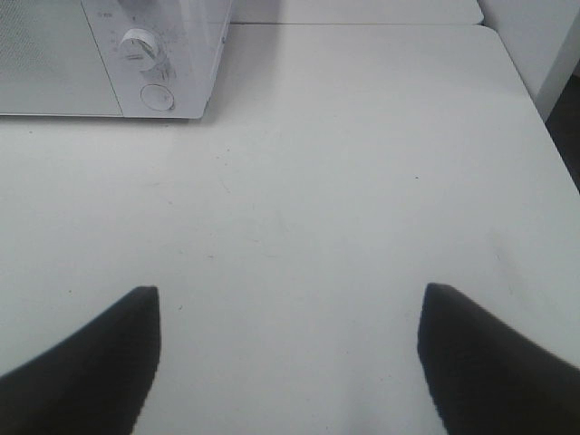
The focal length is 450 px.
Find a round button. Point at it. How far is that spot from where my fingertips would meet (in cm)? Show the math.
Where the fingertips would meet: at (290, 317), depth ≈ 12.0 cm
Round button: at (156, 95), depth ≈ 50.0 cm
Forward = object depth - fingertip depth = 50.0 - 12.0 = 38.0 cm
Right of the fingertips ≈ -14.7 cm
Down from the fingertips ≈ -14.6 cm
Straight-line distance = √(forward² + right² + down²) = √(38.0² + (-14.7)² + (-14.6)²) = 43.3 cm
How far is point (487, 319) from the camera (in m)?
0.097
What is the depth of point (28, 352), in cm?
36.5
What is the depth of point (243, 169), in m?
0.492
